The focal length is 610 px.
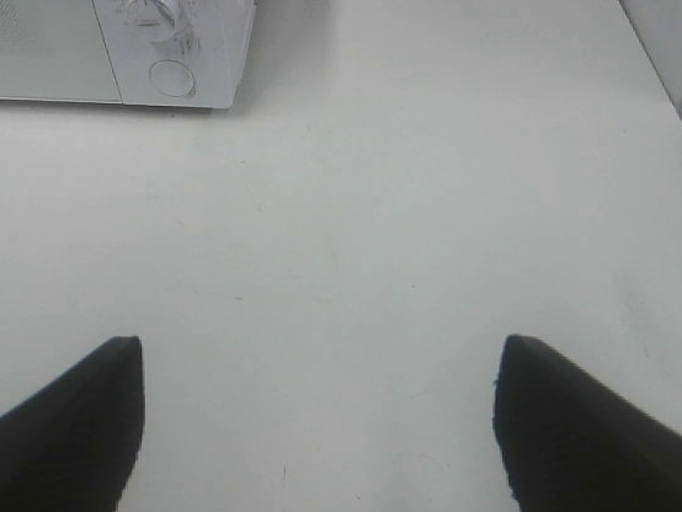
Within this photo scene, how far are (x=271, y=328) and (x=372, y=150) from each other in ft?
0.608

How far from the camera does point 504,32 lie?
2.040ft

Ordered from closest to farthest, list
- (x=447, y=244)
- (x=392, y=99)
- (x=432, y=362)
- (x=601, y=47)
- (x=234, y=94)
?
(x=432, y=362)
(x=447, y=244)
(x=234, y=94)
(x=392, y=99)
(x=601, y=47)

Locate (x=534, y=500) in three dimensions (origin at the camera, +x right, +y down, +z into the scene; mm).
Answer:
(33, 41, 108)

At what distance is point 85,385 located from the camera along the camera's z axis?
0.094 m

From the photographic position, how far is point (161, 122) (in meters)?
0.523

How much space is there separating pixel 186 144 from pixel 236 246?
0.118m

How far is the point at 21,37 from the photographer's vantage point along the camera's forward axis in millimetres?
460

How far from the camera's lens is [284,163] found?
49.9 cm

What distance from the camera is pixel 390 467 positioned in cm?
35.9

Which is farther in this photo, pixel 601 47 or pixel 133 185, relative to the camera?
pixel 601 47

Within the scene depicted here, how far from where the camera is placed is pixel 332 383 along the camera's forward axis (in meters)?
0.387

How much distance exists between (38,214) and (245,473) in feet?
0.832

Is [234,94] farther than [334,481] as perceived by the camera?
Yes

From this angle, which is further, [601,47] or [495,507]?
[601,47]

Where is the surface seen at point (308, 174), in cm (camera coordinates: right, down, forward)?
(-2.6, -6.6, 49.2)

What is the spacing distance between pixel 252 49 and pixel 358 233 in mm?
247

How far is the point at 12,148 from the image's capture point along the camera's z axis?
1.633 ft

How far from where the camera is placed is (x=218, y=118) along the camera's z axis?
528 millimetres

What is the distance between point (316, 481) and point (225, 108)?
0.327 m

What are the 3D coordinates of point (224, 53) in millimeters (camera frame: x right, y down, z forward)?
(-90, -157, 467)

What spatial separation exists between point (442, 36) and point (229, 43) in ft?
0.797

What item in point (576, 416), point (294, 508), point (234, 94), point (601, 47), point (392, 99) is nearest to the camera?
point (576, 416)
